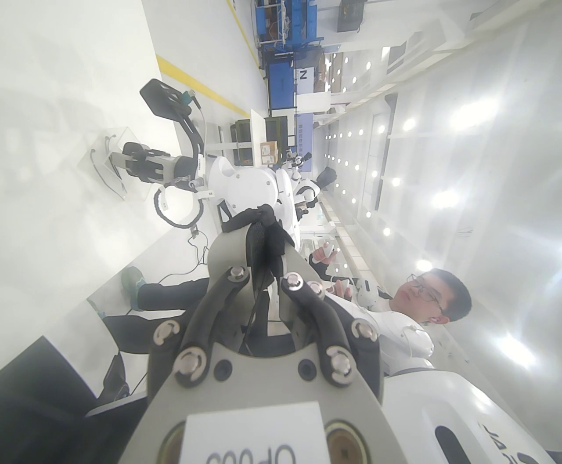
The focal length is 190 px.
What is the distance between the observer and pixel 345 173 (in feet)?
21.27

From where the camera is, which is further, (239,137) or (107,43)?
(239,137)

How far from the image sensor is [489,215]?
131.17 inches

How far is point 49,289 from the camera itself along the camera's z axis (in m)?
0.26

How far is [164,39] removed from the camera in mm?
1477

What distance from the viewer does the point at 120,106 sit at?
37.0 cm

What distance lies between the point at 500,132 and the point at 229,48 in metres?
4.50

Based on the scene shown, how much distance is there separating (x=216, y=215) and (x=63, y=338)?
1930mm

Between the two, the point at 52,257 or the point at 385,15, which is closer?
the point at 52,257

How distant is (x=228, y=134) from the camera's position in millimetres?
2765

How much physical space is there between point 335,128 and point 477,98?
129.86 inches

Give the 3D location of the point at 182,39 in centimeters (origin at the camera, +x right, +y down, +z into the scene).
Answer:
(-76.6, -167.2, 171.2)

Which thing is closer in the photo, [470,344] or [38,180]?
[38,180]

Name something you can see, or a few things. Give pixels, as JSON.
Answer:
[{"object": "thin black zip tie", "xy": [254, 304]}]

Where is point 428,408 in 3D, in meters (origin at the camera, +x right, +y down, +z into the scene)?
(0.242, 0.273, 0.300)

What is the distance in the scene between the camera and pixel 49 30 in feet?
0.85

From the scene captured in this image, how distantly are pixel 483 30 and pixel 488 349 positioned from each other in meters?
5.56

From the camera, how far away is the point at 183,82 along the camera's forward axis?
171.8 centimetres
